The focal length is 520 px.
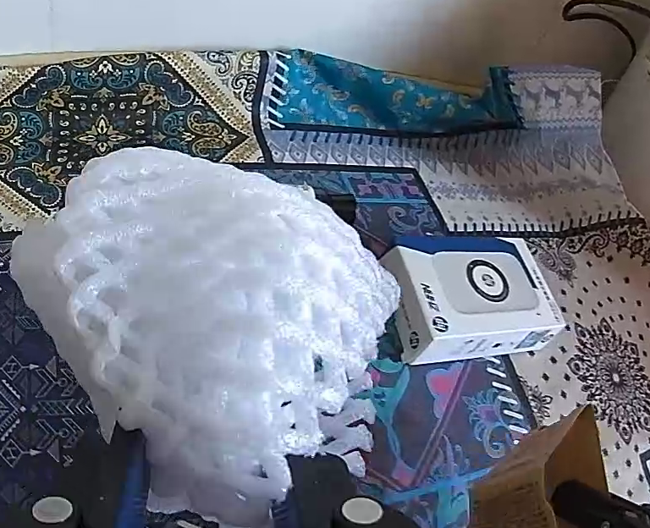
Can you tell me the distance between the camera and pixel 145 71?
33.1 cm

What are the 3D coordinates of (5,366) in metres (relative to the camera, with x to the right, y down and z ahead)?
(-0.157, 0.052, 0.221)

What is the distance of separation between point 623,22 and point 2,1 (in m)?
0.566

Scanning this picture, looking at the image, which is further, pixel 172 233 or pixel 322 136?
pixel 322 136

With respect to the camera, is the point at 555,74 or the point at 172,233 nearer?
the point at 172,233

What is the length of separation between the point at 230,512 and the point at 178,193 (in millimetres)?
86

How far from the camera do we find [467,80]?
45.8cm

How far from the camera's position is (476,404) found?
0.300 metres

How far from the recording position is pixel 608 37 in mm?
454

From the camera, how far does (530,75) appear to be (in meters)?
0.383

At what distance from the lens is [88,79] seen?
31.4 cm

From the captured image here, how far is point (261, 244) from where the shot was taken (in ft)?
0.435

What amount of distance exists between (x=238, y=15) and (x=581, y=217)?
0.332 m

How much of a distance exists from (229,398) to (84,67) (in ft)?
0.983

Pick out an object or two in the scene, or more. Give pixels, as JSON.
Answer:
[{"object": "white foam fruit net", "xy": [208, 320]}]

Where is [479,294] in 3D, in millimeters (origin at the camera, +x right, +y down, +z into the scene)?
(95, 18, 309)

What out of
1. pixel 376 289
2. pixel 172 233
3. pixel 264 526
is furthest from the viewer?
pixel 376 289

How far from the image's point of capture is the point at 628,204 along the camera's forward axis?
1.282 feet
